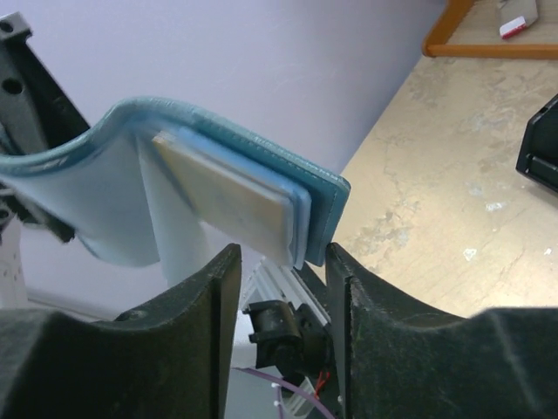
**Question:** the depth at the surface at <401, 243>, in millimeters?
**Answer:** Roughly 533 millimeters.

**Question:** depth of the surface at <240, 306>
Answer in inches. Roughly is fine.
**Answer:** Close to 31 inches.

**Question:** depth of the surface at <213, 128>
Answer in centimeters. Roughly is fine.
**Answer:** 12 centimeters, roughly.

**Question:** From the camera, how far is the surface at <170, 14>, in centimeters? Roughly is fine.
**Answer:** 52 centimeters.

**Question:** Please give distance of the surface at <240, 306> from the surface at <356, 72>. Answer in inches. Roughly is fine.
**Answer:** Around 22 inches.

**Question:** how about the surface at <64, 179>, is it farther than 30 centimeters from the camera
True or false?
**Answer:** false

